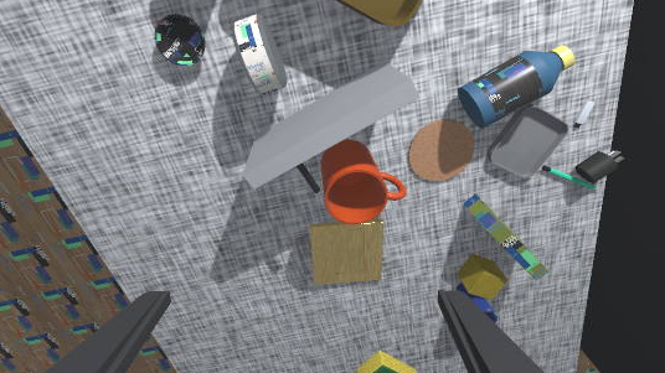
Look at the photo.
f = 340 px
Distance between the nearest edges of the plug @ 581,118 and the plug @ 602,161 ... 54 mm
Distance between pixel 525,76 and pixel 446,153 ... 146 mm
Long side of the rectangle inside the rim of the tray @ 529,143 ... 95 mm
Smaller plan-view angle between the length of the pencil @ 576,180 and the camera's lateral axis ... 23 degrees
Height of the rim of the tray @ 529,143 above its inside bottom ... 11 mm
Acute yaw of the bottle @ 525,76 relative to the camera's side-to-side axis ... 30 degrees
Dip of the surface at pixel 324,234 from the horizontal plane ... 0 degrees
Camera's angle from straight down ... 29 degrees
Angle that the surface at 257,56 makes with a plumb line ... 84 degrees
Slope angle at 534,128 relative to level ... 0 degrees
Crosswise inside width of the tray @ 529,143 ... 81 mm
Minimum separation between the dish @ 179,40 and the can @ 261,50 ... 42 mm
